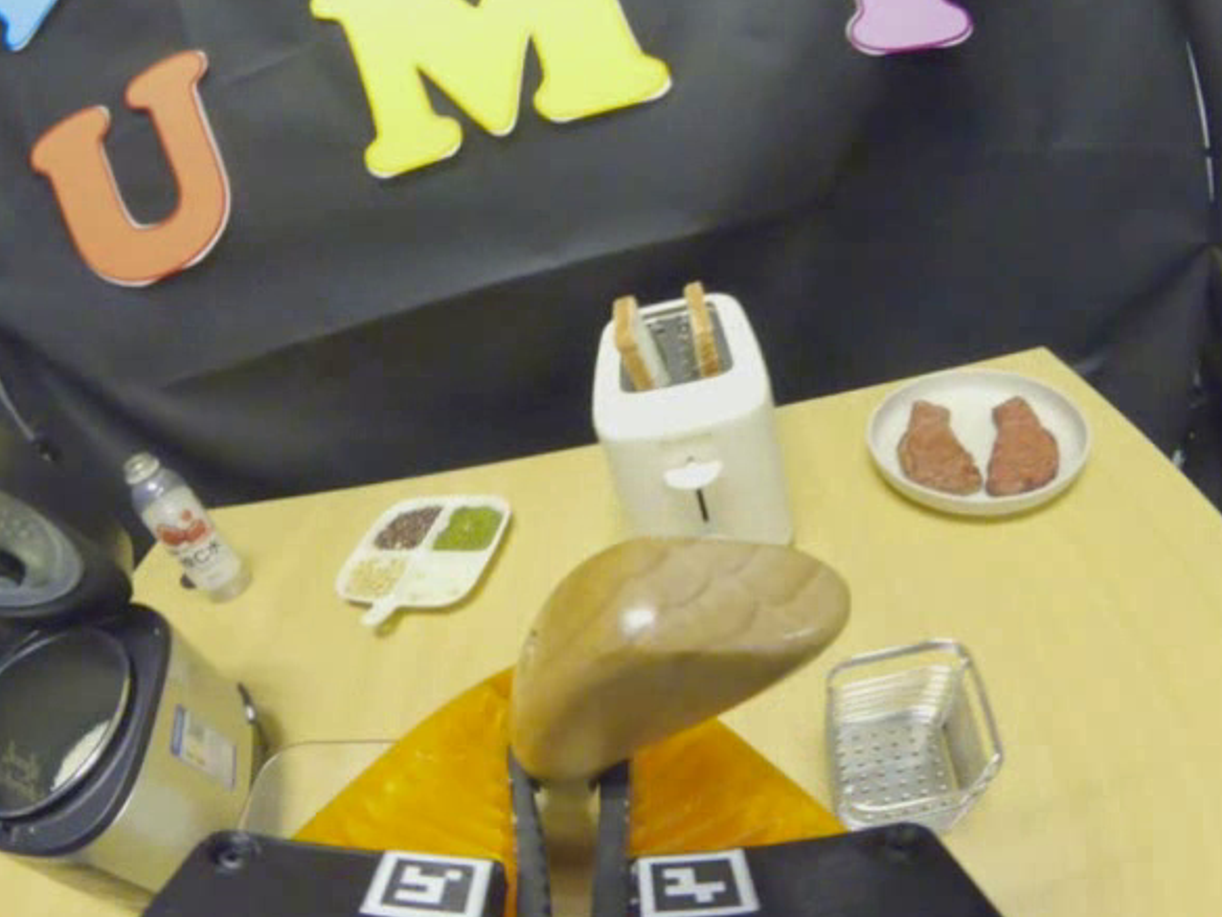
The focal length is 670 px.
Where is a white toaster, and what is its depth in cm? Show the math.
Position in the image: (693, 426)
Edges: (599, 440), (775, 409)
Size in the image = √((775 − 599)² + (440 − 409)²) = 179 px
Physical size ≈ 12.4 cm
Distance = focal length × physical size ÷ size in the image = 670 × 12.4 ÷ 179 = 46.4 cm
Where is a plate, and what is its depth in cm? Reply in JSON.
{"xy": [980, 442], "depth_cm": 51.8}
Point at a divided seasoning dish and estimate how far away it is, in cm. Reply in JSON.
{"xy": [425, 551], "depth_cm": 63.7}
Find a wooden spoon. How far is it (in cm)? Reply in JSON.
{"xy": [676, 641], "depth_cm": 6.9}
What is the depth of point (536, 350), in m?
0.815
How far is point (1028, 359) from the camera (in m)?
0.612
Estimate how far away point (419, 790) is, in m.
0.090
